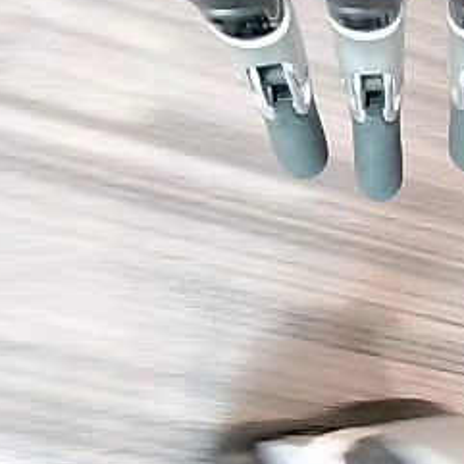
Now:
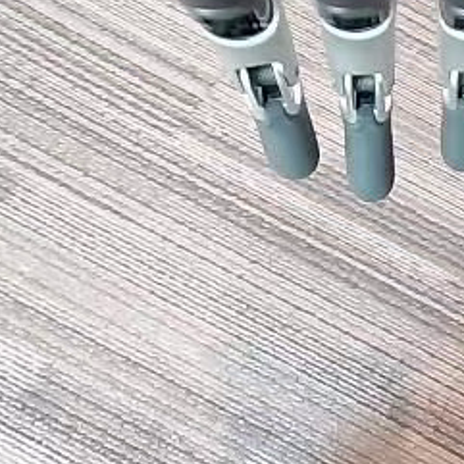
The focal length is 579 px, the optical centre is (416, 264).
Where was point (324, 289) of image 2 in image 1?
[201, 233]
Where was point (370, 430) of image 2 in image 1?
[278, 350]
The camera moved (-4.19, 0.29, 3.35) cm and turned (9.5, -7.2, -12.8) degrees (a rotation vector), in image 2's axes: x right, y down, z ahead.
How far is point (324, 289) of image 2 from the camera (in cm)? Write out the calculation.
Match in image 1: (201, 233)
Lens distortion: small
With the camera's turn undone = (201, 233) rotated by (-9.5, 7.2, 12.8) degrees = (281, 291)
Parallax in x = 281 - 324 = -43 px
Pixels from centre = 281 - 416 = -135 px
Depth = (focal length * move right - pixels from centre * move ahead) / parallax = (579 * (-4.19) - (-135) * 3.35) / (-43) = (-2426.01 - (-452.25)) / (-43) = -1973.76 / (-43) = 45.9 cm
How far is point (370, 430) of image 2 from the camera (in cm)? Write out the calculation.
Match in image 1: (278, 350)
Lens distortion: small
With the camera's turn undone = (278, 350) rotated by (-9.5, 7.2, 12.8) degrees = (323, 422)
Parallax in x = 323 - 370 = -47 px
Pixels from centre = 323 - 416 = -93 px
Depth = (focal length * move right - pixels from centre * move ahead) / parallax = (579 * (-4.19) - (-93) * 3.35) / (-47) = (-2426.01 - (-311.55)) / (-47) = -2114.46 / (-47) = 45.0 cm
